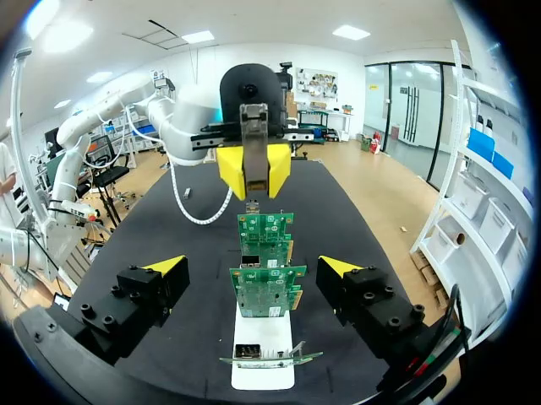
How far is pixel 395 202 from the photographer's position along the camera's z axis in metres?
1.69

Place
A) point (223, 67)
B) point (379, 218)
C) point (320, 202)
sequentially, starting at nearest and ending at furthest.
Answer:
point (320, 202), point (379, 218), point (223, 67)

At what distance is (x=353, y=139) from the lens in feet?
13.57

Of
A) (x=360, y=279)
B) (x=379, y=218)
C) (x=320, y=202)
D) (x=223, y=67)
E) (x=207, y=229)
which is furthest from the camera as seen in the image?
(x=223, y=67)

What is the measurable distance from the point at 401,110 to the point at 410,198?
7.612 ft

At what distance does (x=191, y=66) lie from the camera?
10.234 feet

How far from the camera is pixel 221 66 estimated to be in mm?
3175

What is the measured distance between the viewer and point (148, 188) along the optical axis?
2234 mm

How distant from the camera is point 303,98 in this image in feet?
11.80

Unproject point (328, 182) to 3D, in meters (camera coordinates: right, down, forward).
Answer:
(0.232, -0.049, 0.573)

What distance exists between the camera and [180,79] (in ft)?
10.72

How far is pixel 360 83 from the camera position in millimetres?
3303

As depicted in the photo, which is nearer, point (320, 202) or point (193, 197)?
point (320, 202)

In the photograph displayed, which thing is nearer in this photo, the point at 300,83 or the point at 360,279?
the point at 360,279

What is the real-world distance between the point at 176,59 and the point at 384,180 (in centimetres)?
497.7

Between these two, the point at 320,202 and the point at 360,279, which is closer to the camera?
the point at 360,279

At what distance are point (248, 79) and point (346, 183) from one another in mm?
2256

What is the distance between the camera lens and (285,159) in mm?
120

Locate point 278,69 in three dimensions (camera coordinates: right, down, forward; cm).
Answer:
(42.3, -287.5, 325.3)

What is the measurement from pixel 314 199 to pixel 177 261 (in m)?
0.45

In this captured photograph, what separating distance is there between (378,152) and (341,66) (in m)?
2.28

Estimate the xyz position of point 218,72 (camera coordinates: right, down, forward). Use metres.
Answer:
(-0.933, -2.843, 3.247)

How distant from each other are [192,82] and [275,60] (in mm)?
1986
